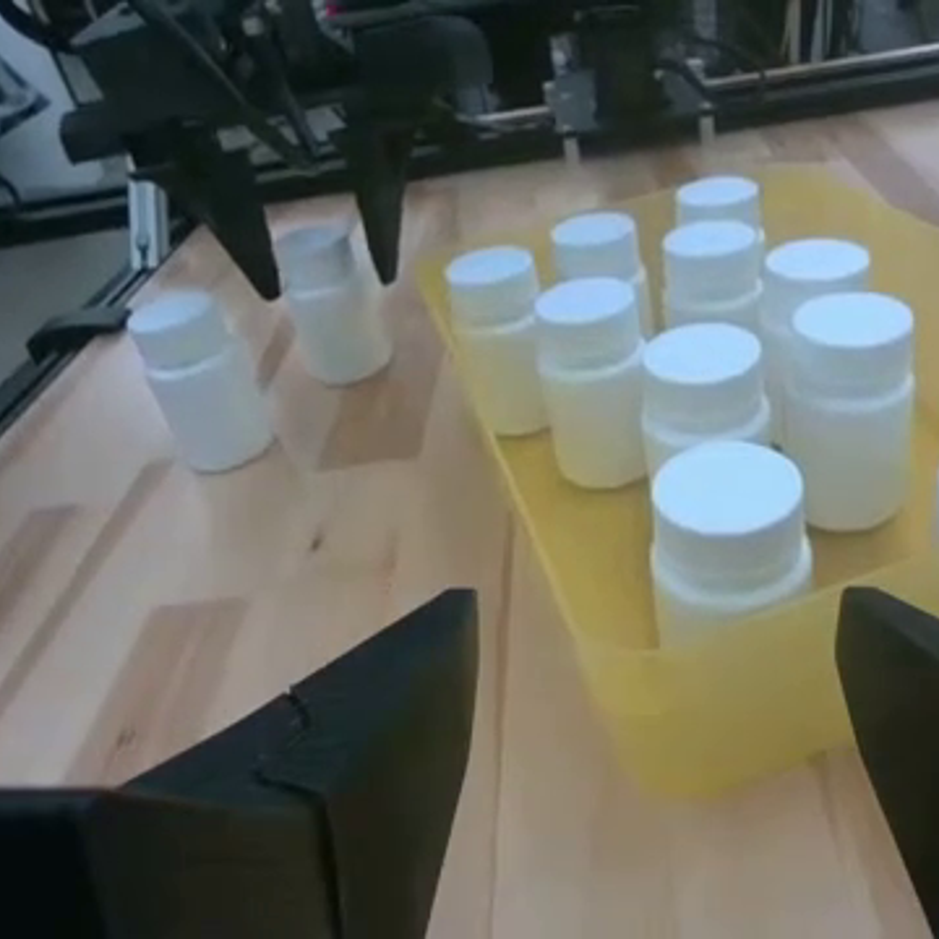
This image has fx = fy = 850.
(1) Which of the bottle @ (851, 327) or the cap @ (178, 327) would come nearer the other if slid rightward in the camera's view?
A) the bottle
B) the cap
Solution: B
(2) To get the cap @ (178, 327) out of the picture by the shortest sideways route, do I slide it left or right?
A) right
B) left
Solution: B
